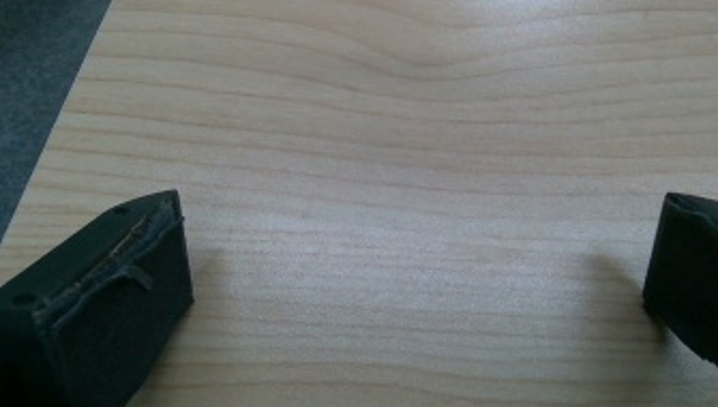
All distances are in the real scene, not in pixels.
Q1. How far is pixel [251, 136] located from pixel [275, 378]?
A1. About 2.1in.

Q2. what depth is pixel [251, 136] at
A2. I'd estimate 4.2in.

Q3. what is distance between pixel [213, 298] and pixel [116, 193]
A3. Roughly 1.3in.

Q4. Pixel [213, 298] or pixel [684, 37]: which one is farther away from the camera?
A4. Pixel [684, 37] is deeper.

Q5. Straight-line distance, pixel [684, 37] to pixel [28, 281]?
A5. 5.9in or so.

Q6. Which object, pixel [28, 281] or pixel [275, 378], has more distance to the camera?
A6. That's pixel [275, 378].

